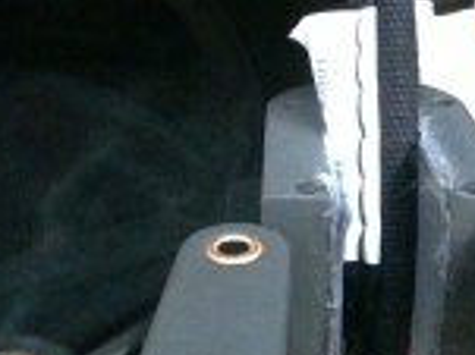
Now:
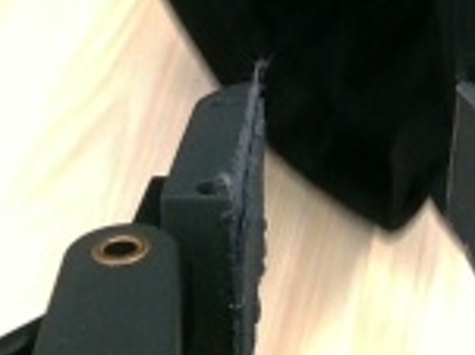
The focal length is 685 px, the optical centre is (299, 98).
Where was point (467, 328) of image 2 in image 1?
out of view
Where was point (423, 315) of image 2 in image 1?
out of view
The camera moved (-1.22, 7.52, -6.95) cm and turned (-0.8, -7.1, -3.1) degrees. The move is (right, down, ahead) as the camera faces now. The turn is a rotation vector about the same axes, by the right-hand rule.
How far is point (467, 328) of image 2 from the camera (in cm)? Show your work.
In image 1: out of view, so can't triangulate
Depth by eye ≈ 28.2 cm
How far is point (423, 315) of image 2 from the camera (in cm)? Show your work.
In image 1: out of view, so can't triangulate
Depth by eye ≈ 28.3 cm
